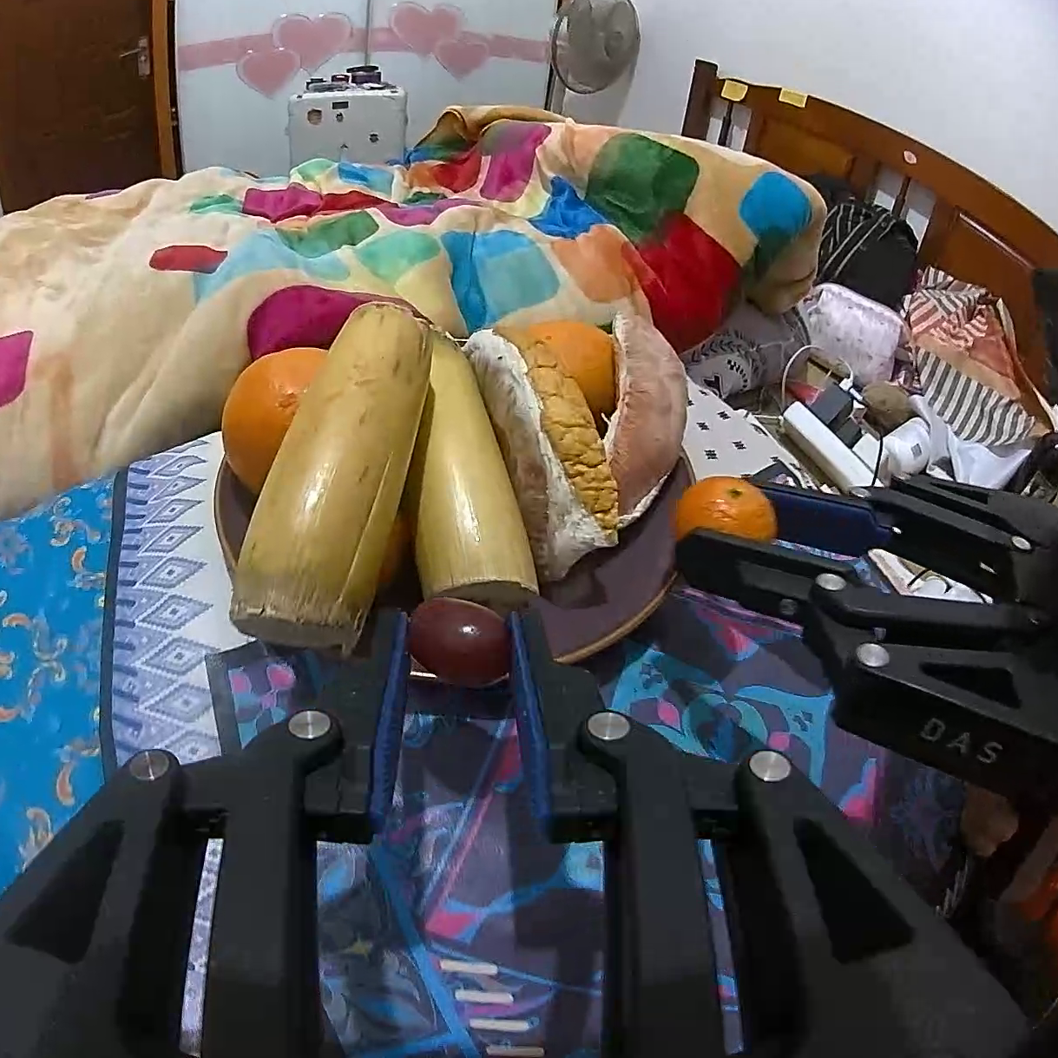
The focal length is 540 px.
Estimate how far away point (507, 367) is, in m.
0.184
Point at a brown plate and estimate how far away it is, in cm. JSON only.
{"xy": [608, 616], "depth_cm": 16.3}
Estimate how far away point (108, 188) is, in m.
1.705
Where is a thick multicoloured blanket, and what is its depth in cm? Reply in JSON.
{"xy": [460, 250], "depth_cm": 49.9}
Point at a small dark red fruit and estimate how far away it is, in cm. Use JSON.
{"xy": [460, 649], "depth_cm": 11.5}
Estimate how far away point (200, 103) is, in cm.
129.8
